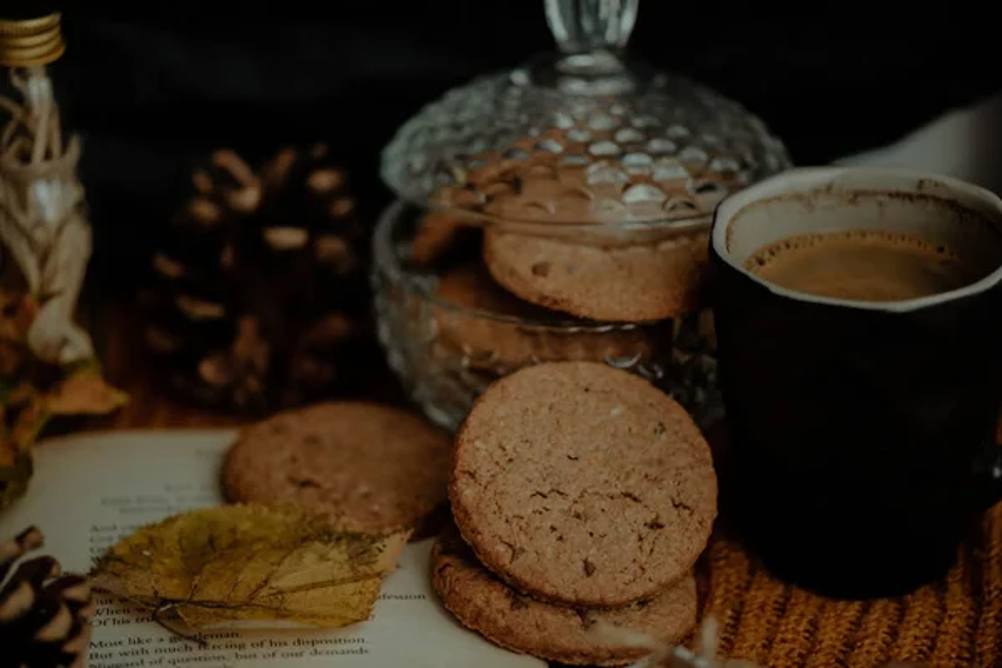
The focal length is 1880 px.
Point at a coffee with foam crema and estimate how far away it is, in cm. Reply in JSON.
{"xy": [862, 266], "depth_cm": 47.9}
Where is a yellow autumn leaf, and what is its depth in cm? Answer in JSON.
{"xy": [253, 568], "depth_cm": 46.5}
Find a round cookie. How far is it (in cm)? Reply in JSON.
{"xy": [583, 483], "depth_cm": 46.4}
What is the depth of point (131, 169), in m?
0.626
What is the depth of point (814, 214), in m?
0.487
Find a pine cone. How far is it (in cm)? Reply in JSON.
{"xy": [263, 283], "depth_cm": 56.1}
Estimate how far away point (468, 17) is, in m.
0.606
